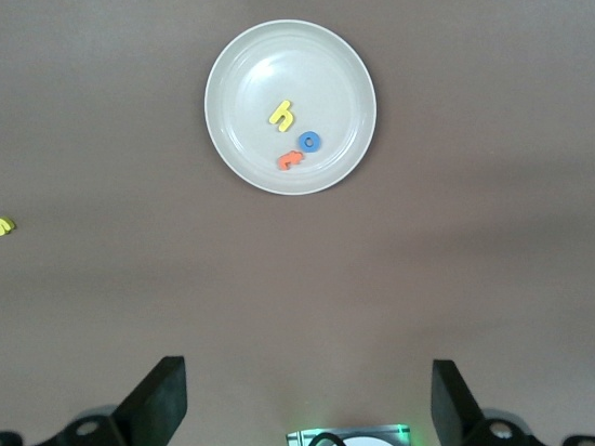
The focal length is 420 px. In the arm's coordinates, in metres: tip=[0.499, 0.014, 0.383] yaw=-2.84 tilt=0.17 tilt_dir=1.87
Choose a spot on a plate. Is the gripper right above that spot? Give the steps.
Plate: pixel (295, 62)
Where the gripper would land: (328, 179)
Error right in the picture ≈ -0.036 m
Error up in the picture ≈ 0.137 m
Picture right, in the arm's axes = (cos(yaw), sin(yaw)) = (cos(-2.84), sin(-2.84)) = (-0.955, -0.297)
Picture up, in the arm's axes = (-sin(yaw), cos(yaw)) = (0.297, -0.955)
Move = error right · picture right + error up · picture up = -0.036 · (-0.955, -0.297) + 0.137 · (0.297, -0.955) = (0.075, -0.120) m
Goal = tip + move = (0.499, 0.014) + (0.075, -0.120) = (0.574, -0.106) m
Length of the move = √(0.075² + (-0.120)²) = 0.142 m
Lined up (within 0.02 m)? 0.142 ≥ 0.02, so no
